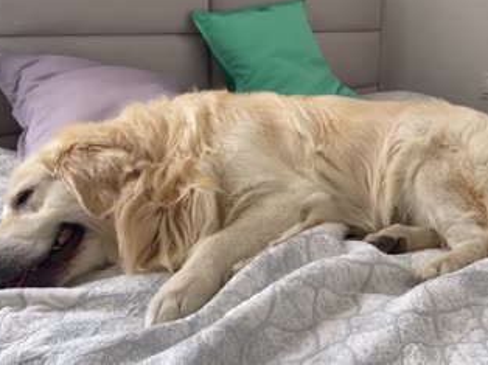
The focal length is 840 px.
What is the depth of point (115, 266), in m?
1.399
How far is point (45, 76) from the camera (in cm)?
168.6
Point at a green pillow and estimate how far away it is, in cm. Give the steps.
Pixel: (269, 50)
Edge pixels: (193, 16), (356, 93)
Size in the image = sqrt((356 - 193)^2 + (93 - 16)^2) = 180 px
Actual size: about 46.0 cm
Distance = focal length * actual size / size in the image = 840 * 46.0 / 180 = 214.7 cm
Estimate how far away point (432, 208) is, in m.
1.520
